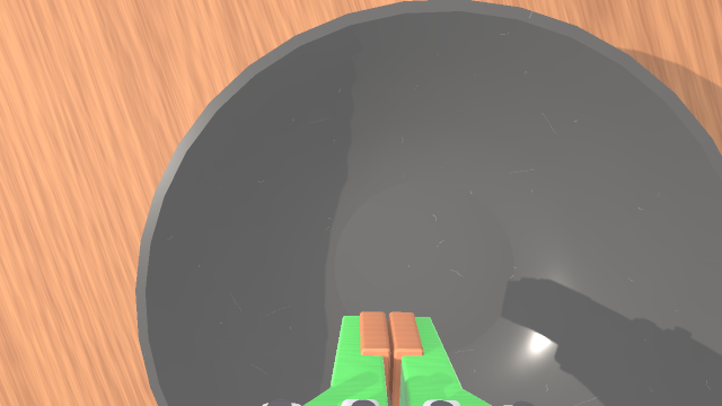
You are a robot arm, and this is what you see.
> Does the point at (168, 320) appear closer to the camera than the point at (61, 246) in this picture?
yes
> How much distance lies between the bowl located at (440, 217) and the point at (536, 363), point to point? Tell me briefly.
Roughly 6.5 centimetres in a straight line.
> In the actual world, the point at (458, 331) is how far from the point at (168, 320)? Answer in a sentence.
That's roughly 10.7 centimetres.
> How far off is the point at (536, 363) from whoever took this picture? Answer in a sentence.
That's 17.9 centimetres.
